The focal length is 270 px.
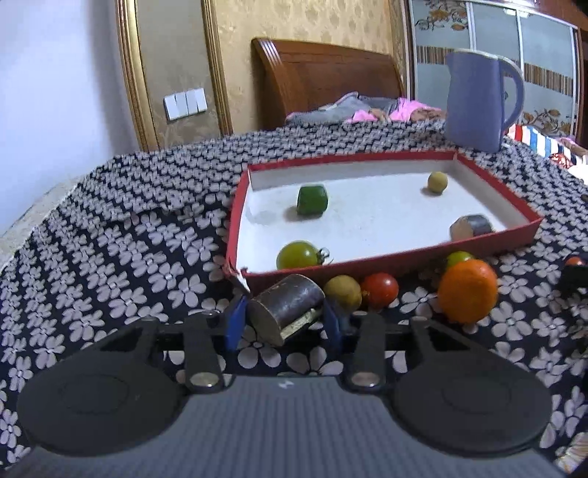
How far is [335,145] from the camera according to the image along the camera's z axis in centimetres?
50.6

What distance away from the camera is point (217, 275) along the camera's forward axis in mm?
223

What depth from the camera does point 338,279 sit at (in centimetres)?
18.3

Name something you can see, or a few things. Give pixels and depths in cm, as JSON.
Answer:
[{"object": "flowered tablecloth", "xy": [110, 257], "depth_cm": 26.5}, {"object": "tray", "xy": [423, 255], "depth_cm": 18.7}, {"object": "blue kettle", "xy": [477, 99], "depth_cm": 42.9}, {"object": "dark cylinder", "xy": [288, 307], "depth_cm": 12.8}]

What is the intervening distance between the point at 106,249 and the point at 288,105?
3.601 ft

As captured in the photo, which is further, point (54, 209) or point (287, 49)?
point (287, 49)

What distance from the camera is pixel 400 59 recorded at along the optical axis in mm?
2303

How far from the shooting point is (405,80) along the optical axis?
2552 mm

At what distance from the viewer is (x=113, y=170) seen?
1.815ft

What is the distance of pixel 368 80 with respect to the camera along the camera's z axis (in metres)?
1.714

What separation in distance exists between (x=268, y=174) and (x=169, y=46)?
82.8 cm

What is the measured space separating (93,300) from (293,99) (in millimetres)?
1227

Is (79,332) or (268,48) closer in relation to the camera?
(79,332)

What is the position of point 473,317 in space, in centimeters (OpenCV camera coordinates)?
(12.2, 5.3, 14.1)

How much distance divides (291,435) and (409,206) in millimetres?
290

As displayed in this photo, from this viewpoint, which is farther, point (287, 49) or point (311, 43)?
point (311, 43)

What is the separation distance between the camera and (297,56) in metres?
1.194

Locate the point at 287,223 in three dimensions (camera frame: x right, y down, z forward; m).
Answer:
(0.002, -0.012, 0.285)
